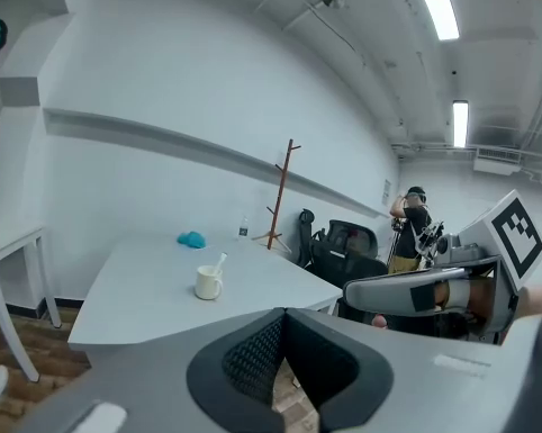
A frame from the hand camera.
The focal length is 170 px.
Estimate the camera's range to the cup at <209, 282>.
Answer:
Approx. 0.50 meters.
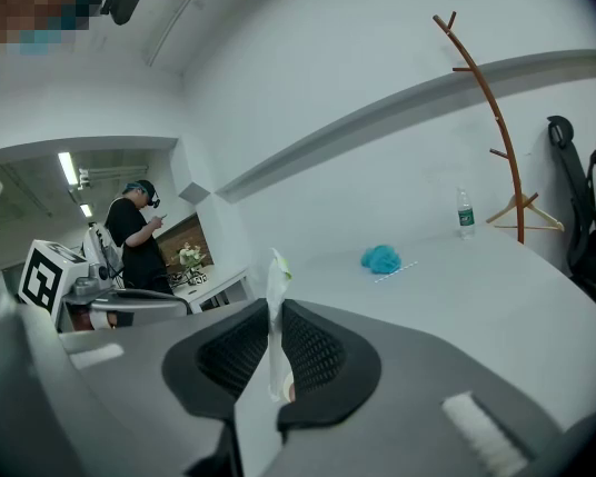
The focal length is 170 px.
Estimate the camera's range to the straw at <396, 271>.
Answer:
Approx. 0.61 meters.
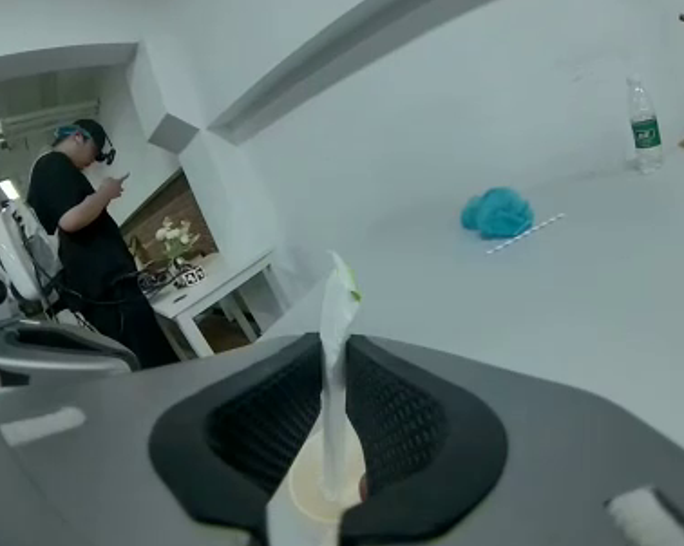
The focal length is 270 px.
Estimate the camera's range to the spot at pixel <187, 282>.
Answer:
Approx. 1.18 meters.
